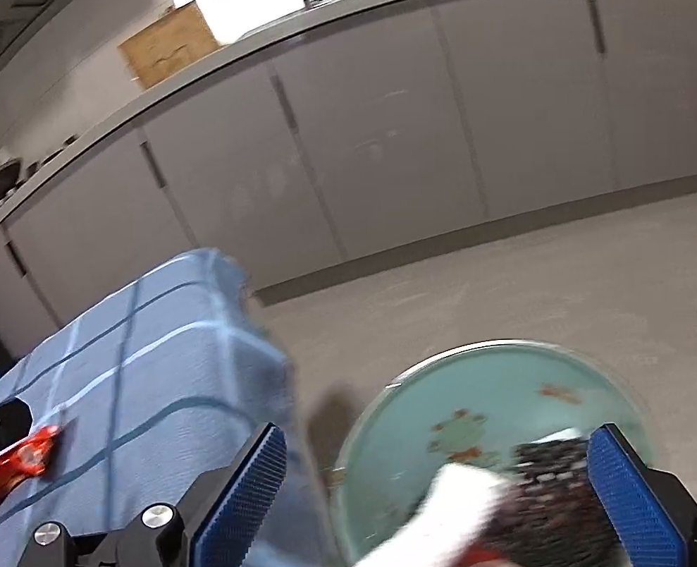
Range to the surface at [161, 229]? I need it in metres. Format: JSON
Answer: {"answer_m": 1.278}
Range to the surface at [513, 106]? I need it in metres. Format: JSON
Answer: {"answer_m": 1.008}
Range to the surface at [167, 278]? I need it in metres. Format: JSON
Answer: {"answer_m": 0.480}
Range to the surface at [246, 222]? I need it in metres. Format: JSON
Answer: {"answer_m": 1.251}
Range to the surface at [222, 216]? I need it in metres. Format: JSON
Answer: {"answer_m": 1.244}
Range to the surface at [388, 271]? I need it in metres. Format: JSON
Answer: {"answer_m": 1.312}
